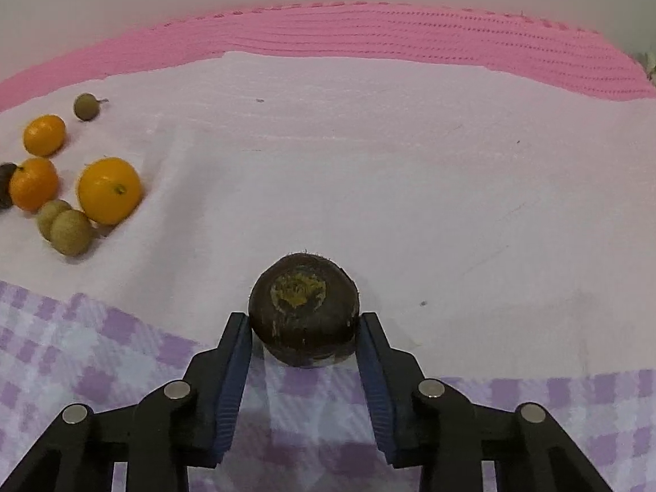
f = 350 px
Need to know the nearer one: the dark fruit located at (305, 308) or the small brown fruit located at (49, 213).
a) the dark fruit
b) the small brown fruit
a
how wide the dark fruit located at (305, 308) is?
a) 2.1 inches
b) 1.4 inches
b
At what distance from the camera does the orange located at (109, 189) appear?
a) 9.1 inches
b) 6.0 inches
b
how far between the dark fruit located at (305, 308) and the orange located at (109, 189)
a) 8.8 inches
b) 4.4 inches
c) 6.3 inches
b
